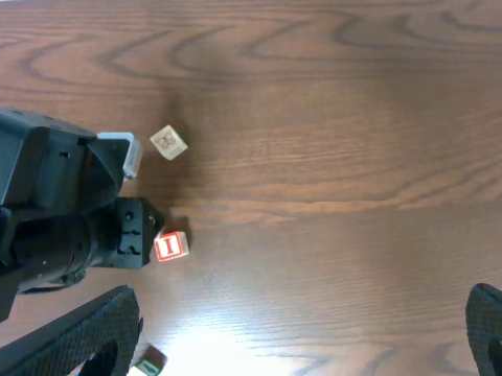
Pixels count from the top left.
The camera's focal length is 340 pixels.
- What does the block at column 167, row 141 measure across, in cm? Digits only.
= 3.2
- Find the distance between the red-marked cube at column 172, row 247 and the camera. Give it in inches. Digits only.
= 16.4
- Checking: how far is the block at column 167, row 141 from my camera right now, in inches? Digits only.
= 17.0
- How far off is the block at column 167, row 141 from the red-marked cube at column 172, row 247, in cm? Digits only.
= 13.3
